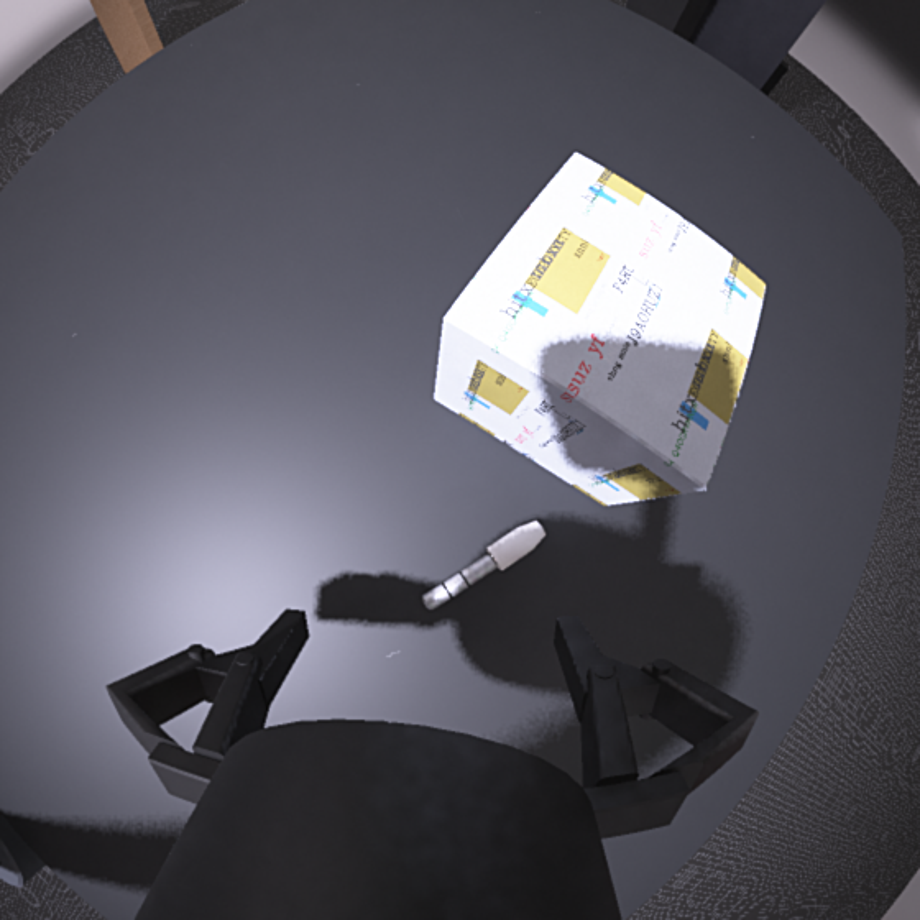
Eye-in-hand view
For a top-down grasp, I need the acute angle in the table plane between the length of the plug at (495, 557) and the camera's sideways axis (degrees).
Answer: 33
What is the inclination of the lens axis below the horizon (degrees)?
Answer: 80
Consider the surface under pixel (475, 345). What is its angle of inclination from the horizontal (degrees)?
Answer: 89
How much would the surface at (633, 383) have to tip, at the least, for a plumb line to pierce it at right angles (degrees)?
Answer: 0
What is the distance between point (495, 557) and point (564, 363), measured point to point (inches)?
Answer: 3
